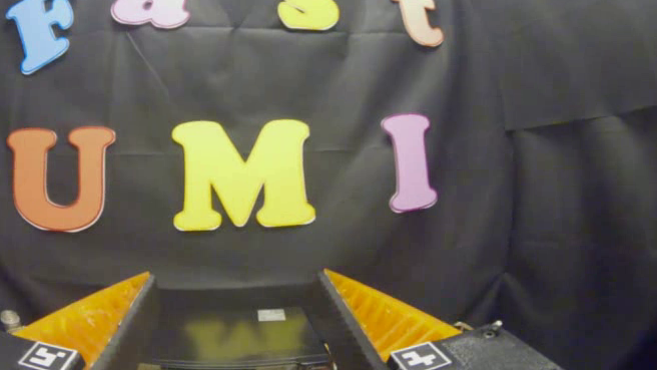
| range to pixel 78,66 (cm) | 59.3 |
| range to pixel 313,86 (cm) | 82.9 |
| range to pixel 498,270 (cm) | 99.9 |
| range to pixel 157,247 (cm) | 67.4 |
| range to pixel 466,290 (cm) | 95.4 |
